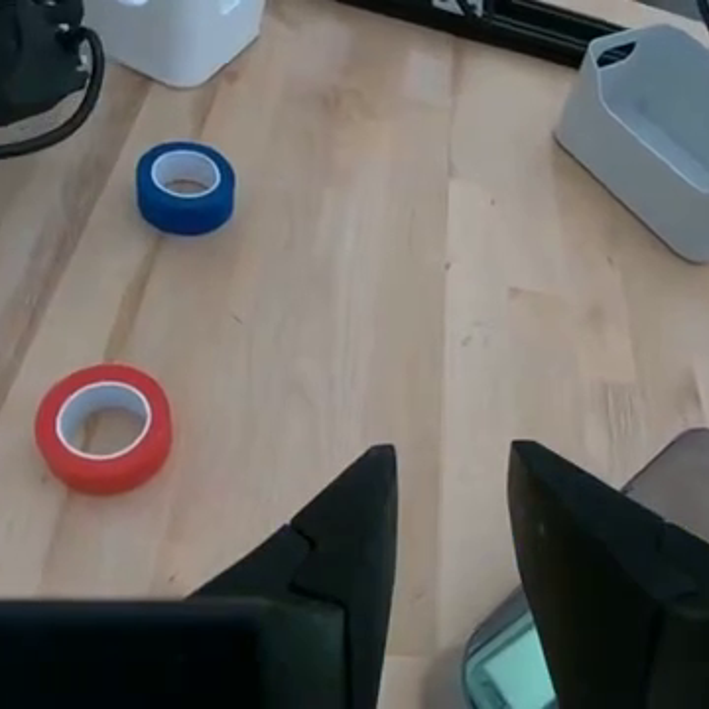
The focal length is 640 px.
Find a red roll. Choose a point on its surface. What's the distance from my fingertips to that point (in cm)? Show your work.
Where the fingertips would meet: pixel (451, 467), depth ≈ 10.9 cm
Red roll: pixel (107, 385), depth ≈ 31.8 cm
Ahead = object depth − fingertip depth = 31.8 − 10.9 = 20.9 cm
Right of the fingertips ≈ -15.1 cm
Down from the fingertips ≈ -0.6 cm
Straight-line distance = √(ahead² + right² + down²) = √(20.9² + (-15.1)² + (-0.6)²) = 25.8 cm
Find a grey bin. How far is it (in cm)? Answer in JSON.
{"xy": [698, 150], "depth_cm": 58.7}
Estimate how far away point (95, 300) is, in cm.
36.8
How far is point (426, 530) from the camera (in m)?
0.342
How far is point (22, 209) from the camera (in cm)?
38.9
